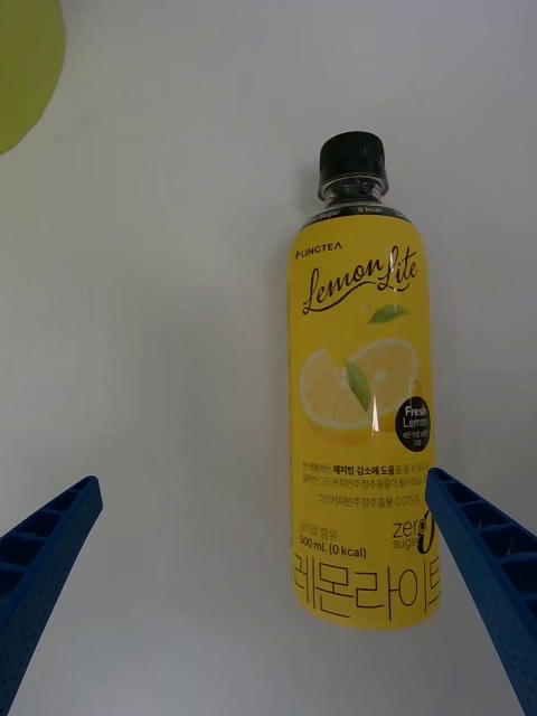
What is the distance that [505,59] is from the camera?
0.766 ft

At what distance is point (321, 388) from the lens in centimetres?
17.6

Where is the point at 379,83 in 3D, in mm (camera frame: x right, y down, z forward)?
(63, -154, 242)

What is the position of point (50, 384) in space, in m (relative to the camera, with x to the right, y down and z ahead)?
(-0.122, 0.014, 0.248)

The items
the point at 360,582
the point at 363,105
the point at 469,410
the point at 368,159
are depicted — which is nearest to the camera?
the point at 360,582

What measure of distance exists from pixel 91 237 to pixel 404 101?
19.1 cm

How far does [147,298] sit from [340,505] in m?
0.152

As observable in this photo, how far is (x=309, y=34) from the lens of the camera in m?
0.249

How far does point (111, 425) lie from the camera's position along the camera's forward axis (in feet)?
0.788

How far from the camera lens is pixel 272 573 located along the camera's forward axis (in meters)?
0.223

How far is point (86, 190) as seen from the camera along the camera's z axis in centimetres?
25.6

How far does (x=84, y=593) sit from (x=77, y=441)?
0.080 metres

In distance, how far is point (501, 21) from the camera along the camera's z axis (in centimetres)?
23.6

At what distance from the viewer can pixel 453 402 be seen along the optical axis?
222 mm

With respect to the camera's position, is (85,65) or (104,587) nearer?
(104,587)

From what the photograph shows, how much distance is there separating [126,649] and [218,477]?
3.97 inches

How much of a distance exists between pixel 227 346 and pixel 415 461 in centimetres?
11.3

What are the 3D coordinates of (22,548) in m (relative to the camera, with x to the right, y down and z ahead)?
(-0.059, 0.045, 0.105)

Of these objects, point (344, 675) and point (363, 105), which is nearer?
point (344, 675)

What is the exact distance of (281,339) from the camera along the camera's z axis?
9.19 inches

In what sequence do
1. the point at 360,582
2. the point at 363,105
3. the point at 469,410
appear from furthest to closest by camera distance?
the point at 363,105
the point at 469,410
the point at 360,582

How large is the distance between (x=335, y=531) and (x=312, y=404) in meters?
0.050

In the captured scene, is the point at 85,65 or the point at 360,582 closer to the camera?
the point at 360,582
